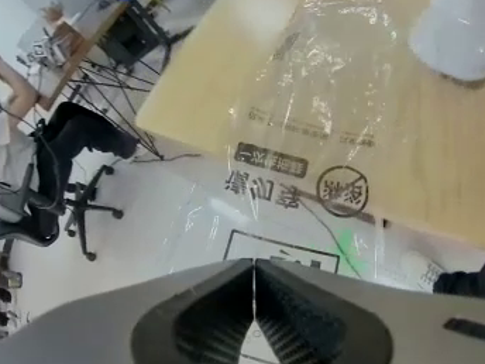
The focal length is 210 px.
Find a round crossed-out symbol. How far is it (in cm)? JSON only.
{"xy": [344, 189], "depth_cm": 17.8}
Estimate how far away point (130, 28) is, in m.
1.792
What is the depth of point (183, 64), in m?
0.332
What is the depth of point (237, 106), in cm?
25.4
